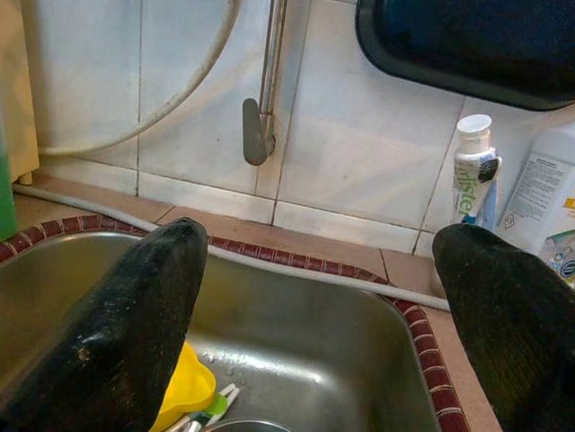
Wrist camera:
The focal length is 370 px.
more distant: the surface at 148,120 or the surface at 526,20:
the surface at 148,120
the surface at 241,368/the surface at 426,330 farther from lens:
the surface at 241,368
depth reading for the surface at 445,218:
47 centimeters
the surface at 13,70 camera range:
41 centimeters
